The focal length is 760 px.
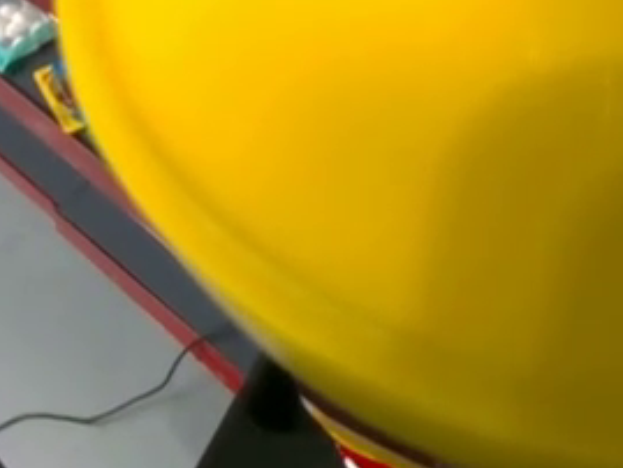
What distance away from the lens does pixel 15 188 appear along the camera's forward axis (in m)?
1.676

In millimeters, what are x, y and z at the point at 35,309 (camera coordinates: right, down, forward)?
(-489, 139, 1526)

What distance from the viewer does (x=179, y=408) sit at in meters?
1.357

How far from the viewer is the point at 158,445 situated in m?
1.341

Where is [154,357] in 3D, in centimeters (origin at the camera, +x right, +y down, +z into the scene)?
(-26.3, 21.8, 141.4)

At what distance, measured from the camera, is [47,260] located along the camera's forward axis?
61.94 inches

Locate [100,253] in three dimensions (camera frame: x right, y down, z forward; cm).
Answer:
(-35.6, 3.6, 143.8)

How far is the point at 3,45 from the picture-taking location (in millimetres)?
1103

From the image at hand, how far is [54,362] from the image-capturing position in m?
1.465

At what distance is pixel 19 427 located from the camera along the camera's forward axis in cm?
143.0

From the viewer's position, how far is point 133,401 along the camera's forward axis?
1385 millimetres

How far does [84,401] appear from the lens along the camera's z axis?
1413 millimetres
